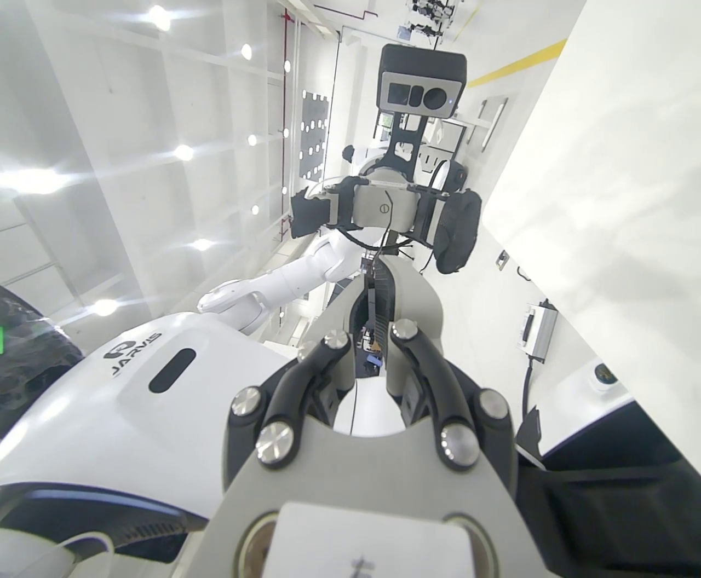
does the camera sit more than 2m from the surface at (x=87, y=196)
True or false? True.
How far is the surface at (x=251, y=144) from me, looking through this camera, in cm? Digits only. 575.4
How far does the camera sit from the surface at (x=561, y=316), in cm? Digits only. 114.8
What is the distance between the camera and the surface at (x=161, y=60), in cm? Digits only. 380.5
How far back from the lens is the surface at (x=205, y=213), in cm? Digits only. 501.6
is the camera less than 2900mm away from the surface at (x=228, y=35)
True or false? False.
